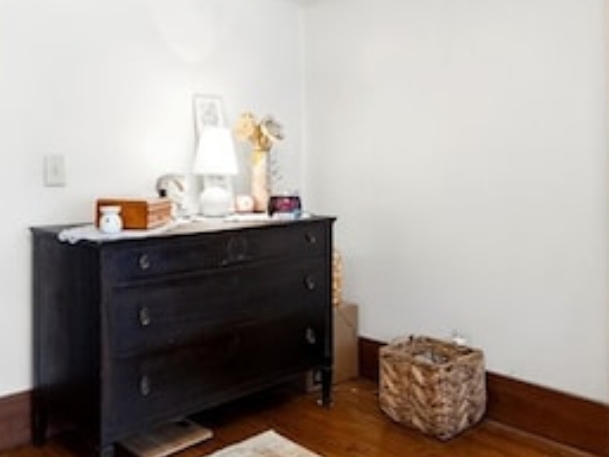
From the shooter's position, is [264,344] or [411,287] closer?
[264,344]

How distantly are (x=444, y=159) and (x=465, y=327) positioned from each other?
792 millimetres

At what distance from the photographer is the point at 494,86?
283 centimetres

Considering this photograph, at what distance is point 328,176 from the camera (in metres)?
3.59

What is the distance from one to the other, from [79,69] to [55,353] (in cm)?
118

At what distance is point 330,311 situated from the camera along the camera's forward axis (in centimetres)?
305

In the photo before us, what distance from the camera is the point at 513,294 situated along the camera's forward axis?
287cm

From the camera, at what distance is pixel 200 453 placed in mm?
2585

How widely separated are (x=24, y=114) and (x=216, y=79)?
104cm

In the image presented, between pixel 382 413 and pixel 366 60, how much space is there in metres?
1.77

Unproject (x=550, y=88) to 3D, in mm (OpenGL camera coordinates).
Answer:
(1022, 599, -2673)

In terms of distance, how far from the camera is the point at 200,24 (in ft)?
10.1

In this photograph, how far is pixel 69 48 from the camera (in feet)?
8.42

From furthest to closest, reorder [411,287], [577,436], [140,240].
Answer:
[411,287], [577,436], [140,240]

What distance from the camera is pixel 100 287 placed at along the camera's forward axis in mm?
2148

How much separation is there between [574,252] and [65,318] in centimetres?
205

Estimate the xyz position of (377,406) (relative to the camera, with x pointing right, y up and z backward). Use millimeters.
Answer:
(332, -826, -3119)

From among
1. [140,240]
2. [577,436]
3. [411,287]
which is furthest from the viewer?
[411,287]

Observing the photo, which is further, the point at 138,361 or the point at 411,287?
the point at 411,287

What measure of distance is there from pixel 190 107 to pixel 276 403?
1.50 metres

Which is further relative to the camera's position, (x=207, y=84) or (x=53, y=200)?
(x=207, y=84)

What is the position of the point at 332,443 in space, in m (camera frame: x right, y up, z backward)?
(0.10, -0.87, -2.71)

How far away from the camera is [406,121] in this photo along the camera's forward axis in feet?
10.4
